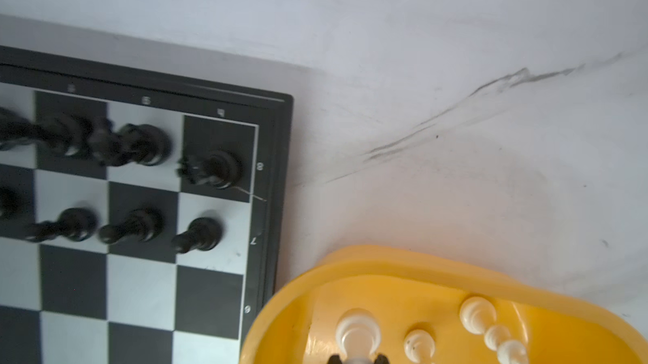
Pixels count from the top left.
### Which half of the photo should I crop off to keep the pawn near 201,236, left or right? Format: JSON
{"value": "right"}

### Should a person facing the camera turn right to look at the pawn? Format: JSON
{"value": "yes"}

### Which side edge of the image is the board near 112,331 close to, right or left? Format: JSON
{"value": "left"}

